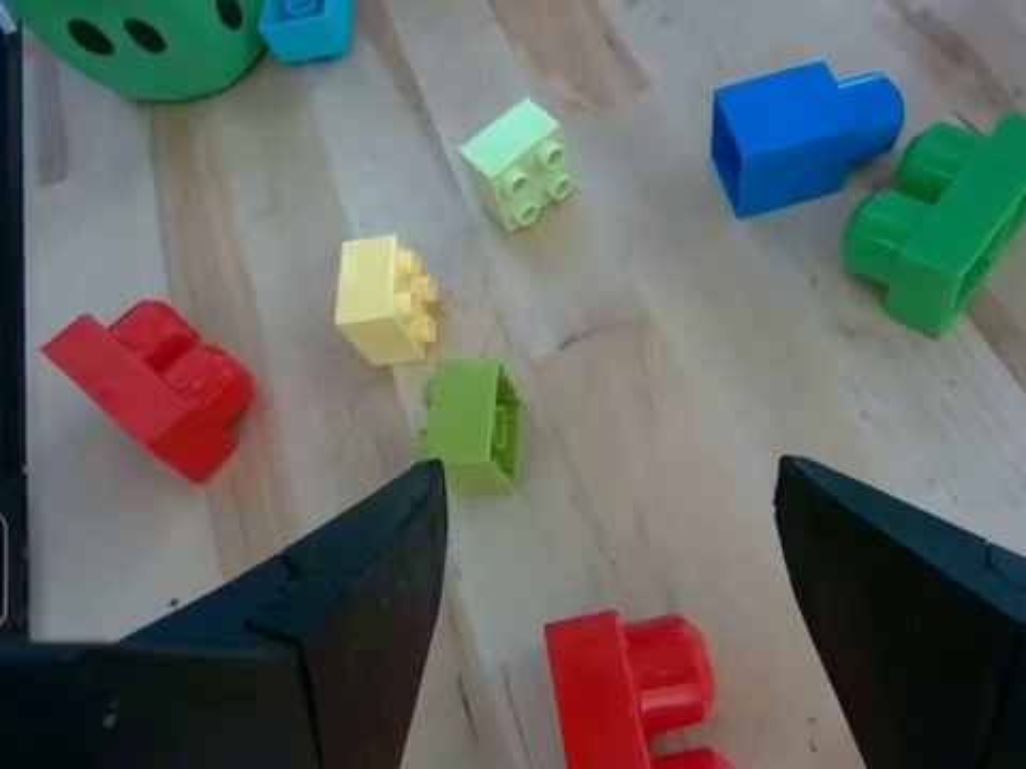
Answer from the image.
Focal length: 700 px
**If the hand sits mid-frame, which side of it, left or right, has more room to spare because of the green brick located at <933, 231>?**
left

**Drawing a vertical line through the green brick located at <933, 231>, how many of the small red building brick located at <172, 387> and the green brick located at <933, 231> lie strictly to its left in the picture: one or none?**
one

